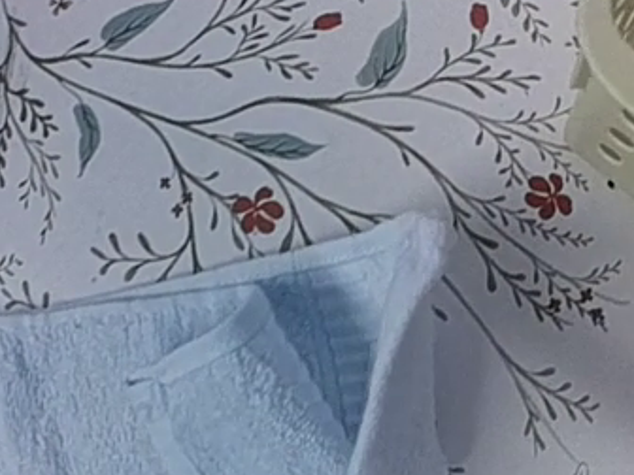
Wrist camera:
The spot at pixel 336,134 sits 202 mm from the camera.
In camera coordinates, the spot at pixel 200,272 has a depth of 204 mm.
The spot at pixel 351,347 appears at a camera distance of 186 mm.
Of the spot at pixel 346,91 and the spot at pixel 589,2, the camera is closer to the spot at pixel 589,2.
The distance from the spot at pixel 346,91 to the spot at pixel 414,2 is 39 mm.
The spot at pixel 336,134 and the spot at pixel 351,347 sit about 67 mm from each other.
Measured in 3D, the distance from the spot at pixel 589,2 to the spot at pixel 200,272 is 142 mm.
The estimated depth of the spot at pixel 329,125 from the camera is 203 mm.
